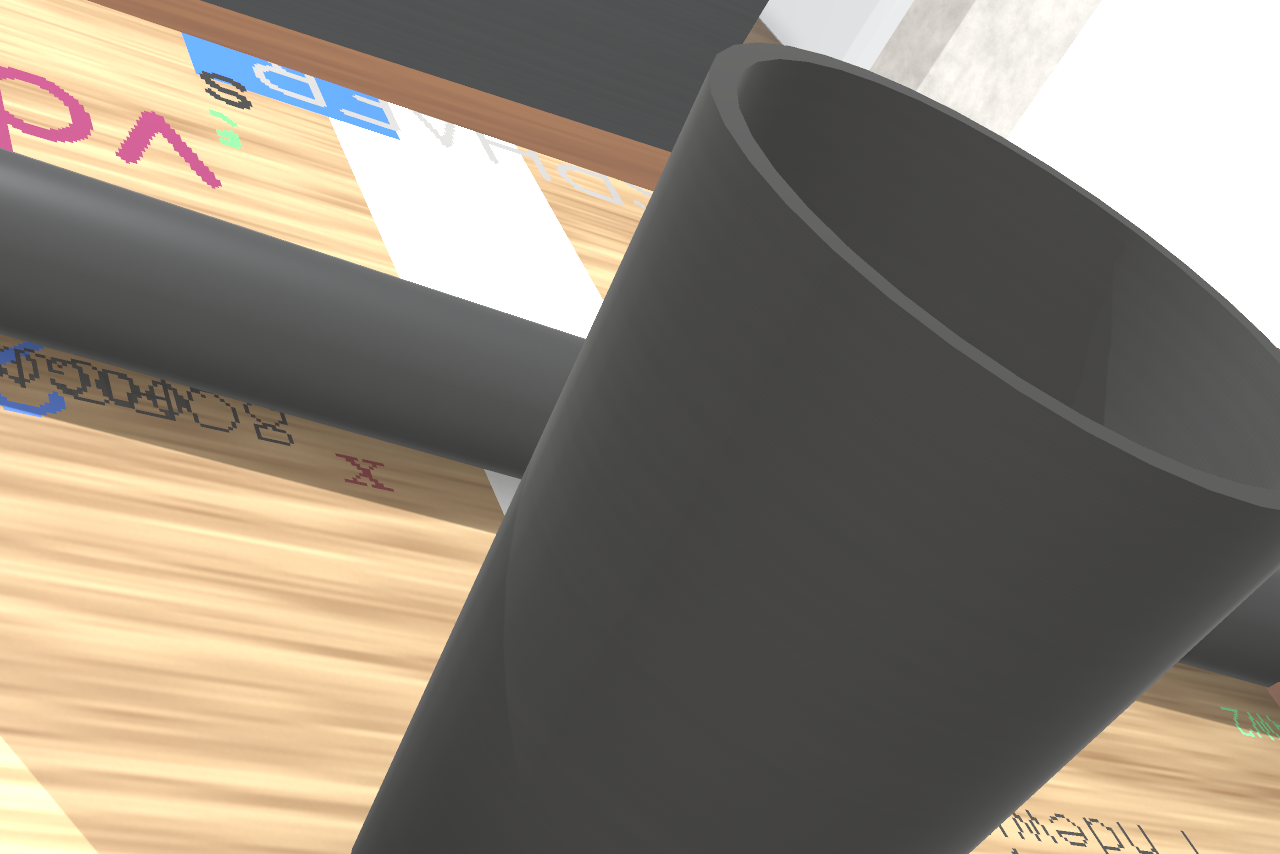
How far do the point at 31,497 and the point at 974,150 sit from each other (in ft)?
0.415

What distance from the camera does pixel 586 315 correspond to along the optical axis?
38.2 cm

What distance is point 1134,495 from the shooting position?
0.160 metres

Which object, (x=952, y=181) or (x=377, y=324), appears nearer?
(x=952, y=181)

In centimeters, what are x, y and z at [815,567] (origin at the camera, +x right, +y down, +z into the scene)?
(1.5, 1.2, 16.9)

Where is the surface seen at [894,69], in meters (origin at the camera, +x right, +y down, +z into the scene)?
(0.521, -0.732, 3.984)

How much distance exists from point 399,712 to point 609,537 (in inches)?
3.22

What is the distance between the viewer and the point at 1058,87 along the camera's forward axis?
7.186 feet

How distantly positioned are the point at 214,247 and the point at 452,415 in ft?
0.144

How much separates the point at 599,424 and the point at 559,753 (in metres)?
0.033

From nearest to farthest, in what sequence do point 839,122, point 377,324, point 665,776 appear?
point 665,776, point 839,122, point 377,324

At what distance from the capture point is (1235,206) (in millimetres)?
1973

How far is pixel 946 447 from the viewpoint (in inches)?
6.29

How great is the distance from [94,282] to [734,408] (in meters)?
0.127

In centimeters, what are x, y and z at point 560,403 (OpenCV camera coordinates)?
(-0.8, -0.2, 19.7)

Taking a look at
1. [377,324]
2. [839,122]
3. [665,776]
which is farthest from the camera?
[377,324]

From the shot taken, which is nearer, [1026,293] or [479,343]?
[1026,293]

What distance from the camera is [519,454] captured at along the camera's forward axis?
0.302 m

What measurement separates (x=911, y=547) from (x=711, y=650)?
23 mm

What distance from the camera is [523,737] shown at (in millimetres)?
193

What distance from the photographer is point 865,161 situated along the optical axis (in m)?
0.217

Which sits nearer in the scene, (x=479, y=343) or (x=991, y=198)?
(x=991, y=198)

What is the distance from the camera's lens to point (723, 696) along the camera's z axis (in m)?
0.178
